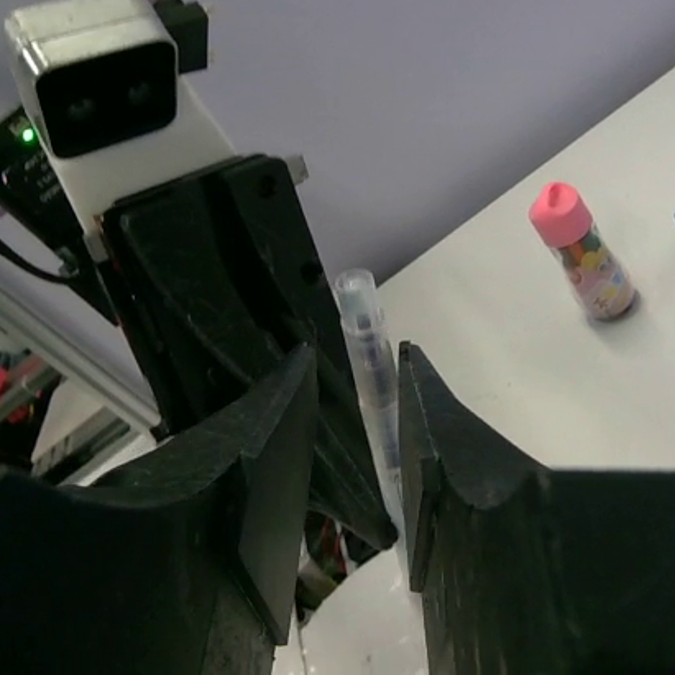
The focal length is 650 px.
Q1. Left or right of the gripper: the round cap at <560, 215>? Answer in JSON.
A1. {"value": "right"}

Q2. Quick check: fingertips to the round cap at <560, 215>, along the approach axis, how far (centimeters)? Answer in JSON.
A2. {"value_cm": 26.6}

